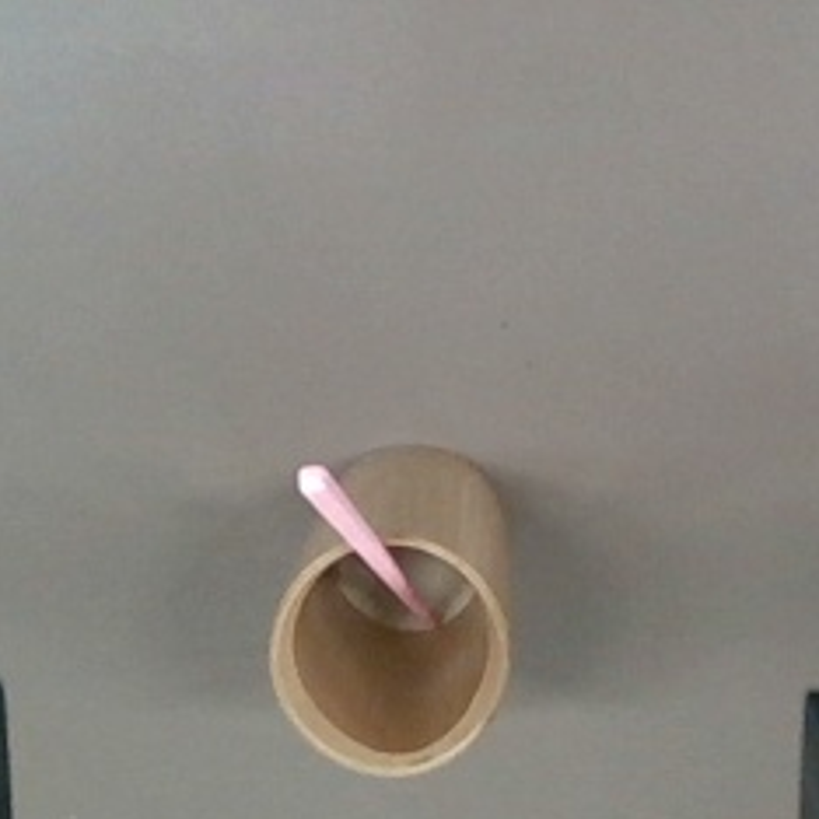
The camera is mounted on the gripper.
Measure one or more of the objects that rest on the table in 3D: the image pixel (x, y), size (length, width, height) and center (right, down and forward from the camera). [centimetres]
wooden cup: [372, 691], [8.9, 7.9, 12.5], [0.1, 6.4, 52.5] cm

